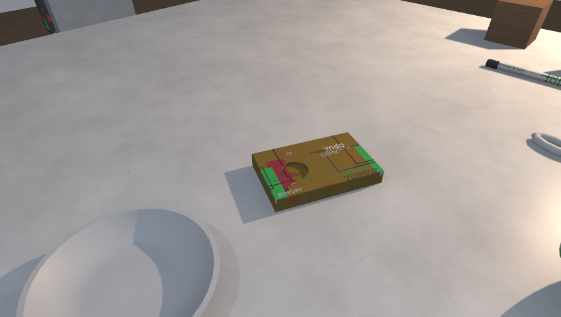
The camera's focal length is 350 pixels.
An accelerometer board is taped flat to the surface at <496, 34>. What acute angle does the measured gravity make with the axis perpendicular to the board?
90°
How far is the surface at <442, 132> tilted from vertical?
90°
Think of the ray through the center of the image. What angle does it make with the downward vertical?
52°
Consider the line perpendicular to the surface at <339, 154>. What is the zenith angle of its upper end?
0°
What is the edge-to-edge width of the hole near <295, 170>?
2.0 centimeters
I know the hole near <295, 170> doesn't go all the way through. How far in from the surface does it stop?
0.3 centimeters
